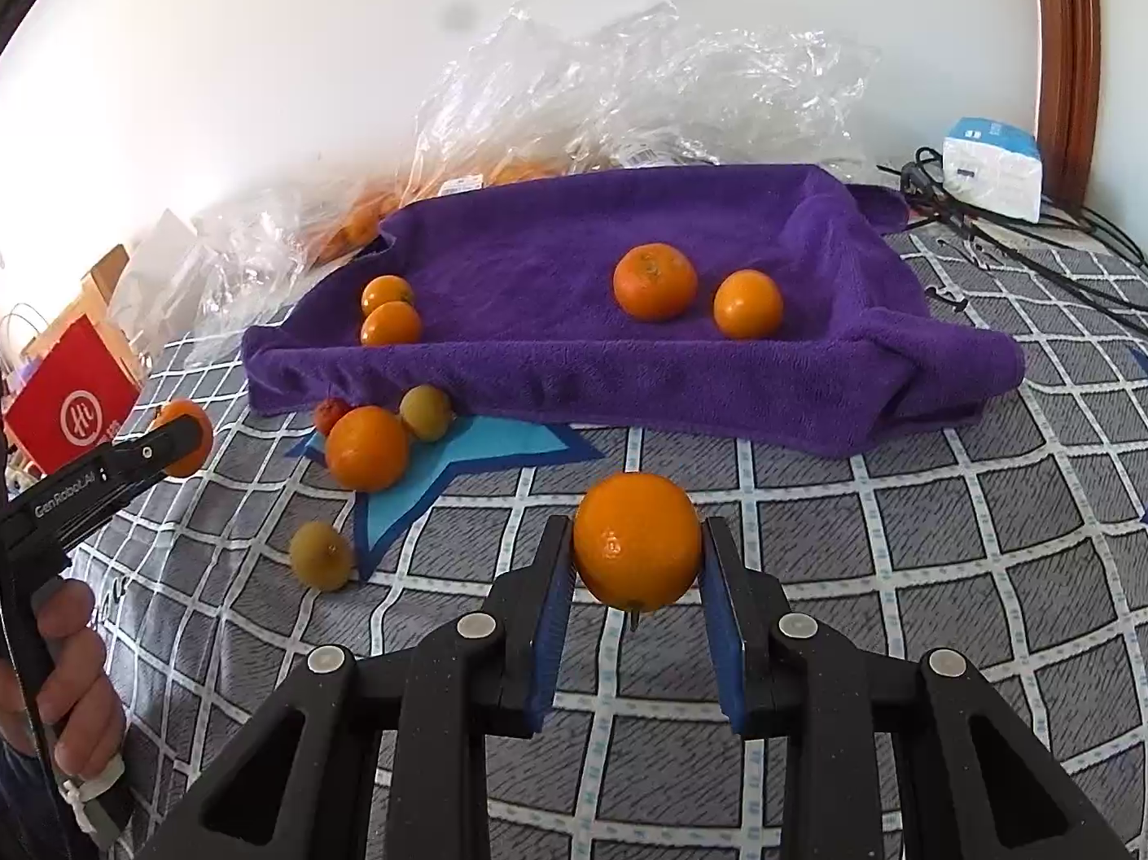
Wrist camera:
(1) Dragging a cursor across the photo from the left edge to the right edge, which would it pass first, the big mandarin seen at (637, 545) or the blue-and-white tissue pack?
Solution: the big mandarin
(2) If you nudge a selection box from the big mandarin seen at (637, 545) to the blue-and-white tissue pack on this image using arrow keys, do you press right or left?
Solution: right
(3) Is it true that the egg-shaped orange fruit seen at (393, 325) is closer to the camera than the big mandarin seen at (637, 545)?
Solution: no
(4) Using screen coordinates where y increases downward, is the dy needed to move a cursor from the blue-and-white tissue pack to the big mandarin seen at (637, 545) negative or positive?
Solution: positive
(5) Should the operator aim the camera further left or right to frame the egg-shaped orange fruit seen at (393, 325) in the middle?
Solution: left
(6) Turn the image upside down: which of the egg-shaped orange fruit seen at (393, 325) or the blue-and-white tissue pack would now appear higher?
Solution: the egg-shaped orange fruit
